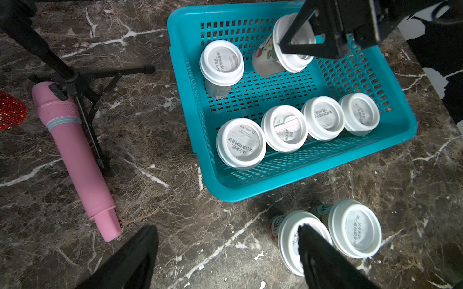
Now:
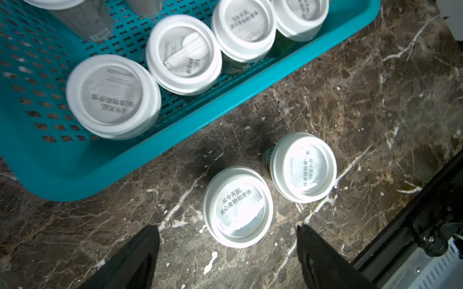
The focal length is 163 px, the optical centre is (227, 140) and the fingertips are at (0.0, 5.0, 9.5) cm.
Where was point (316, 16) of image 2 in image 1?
[370, 123]
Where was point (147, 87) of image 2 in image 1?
[263, 142]
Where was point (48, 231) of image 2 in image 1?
[152, 219]
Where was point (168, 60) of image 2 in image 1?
[275, 128]
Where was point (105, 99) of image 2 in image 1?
[234, 142]
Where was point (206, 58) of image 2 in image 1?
[297, 133]
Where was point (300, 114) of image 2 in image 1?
[344, 185]
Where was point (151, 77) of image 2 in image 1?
[264, 136]
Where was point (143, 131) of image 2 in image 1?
[251, 168]
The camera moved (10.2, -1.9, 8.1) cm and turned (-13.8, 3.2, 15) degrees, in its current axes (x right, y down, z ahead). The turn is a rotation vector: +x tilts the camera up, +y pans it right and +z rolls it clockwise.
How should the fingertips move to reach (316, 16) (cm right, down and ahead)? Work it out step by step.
In image 1: (370, 123)
Lens distortion: small
Without the rotation = (370, 123) rotated by (13.8, -3.2, -15) degrees = (351, 46)
Shift in x = 351 - 316 = 35 px
Pixels from centre = 351 - 227 = 124 px
Depth = (focal length × move right - pixels from centre × move ahead) / shift = (163 × 10.2 - 124 × 8.1) / 35 = (1662.6 - 1004.4) / 35 = 658.2 / 35 = 18.8 cm
Right of the camera ≈ 10.4 cm
Down from the camera ≈ -13.4 cm
Offset = (right, down, depth) - fingertips = (10.4, -13.4, 18.8) - (0.0, 5.0, 9.5) = (10.4, -18.4, 9.3) cm
Would the fingertips close on that exact spot? no
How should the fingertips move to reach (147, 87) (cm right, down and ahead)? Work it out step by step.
In image 1: (263, 142)
Lens distortion: small
Without the rotation = (263, 142) rotated by (13.8, -3.2, -15) degrees = (249, 94)
Shift in x = 249 - 147 = 102 px
Pixels from centre = 249 - 227 = 22 px
Depth = (focal length × move right - pixels from centre × move ahead) / shift = (163 × 10.2 - 22 × 8.1) / 102 = (1662.6 - 178.2) / 102 = 1484.4 / 102 = 14.6 cm
Right of the camera ≈ -7.1 cm
Down from the camera ≈ -4.4 cm
Offset = (right, down, depth) - fingertips = (-7.1, -4.4, 14.6) - (0.0, 5.0, 9.5) = (-7.1, -9.4, 5.1) cm
Would the fingertips close on that exact spot? no
